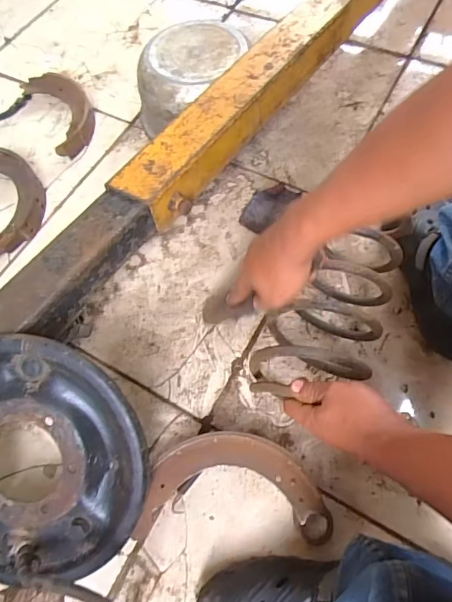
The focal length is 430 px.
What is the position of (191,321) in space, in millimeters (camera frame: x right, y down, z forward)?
(-50, 29, 623)

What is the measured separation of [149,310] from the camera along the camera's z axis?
635mm

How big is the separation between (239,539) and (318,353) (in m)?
0.242

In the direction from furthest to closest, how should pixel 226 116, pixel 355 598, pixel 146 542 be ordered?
pixel 226 116 → pixel 146 542 → pixel 355 598

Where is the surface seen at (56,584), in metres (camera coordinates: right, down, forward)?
(-0.159, 0.265, 0.415)

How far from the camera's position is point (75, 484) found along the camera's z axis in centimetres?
46.4

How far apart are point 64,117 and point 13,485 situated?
0.636 metres

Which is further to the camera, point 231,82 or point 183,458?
point 231,82

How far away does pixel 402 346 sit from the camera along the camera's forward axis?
59.4cm

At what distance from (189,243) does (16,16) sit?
0.720 m

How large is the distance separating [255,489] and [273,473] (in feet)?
0.109

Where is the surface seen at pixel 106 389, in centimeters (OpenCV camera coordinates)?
(-12.0, 8.8, 43.4)

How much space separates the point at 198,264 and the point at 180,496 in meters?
0.320

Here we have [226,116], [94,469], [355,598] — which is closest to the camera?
[355,598]

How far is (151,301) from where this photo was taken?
2.102ft

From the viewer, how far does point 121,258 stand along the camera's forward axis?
0.529 metres

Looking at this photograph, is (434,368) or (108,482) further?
(434,368)

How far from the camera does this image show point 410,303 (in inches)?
24.61

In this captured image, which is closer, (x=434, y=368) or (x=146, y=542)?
(x=146, y=542)

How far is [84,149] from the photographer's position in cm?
75.1

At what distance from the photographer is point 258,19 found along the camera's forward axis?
3.031 ft

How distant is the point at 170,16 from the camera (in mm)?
916

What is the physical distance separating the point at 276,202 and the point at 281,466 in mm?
397
